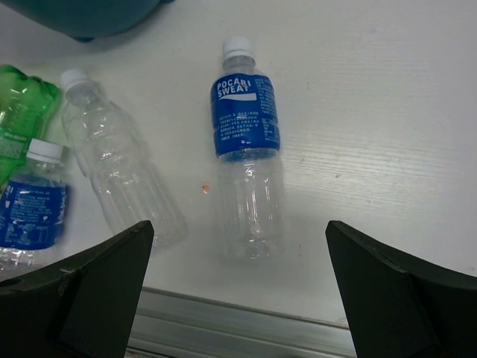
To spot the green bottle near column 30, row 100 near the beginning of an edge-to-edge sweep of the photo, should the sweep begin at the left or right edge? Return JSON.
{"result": "left"}
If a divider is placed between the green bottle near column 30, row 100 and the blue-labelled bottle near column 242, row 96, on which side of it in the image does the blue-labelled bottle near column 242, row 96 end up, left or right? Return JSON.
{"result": "right"}
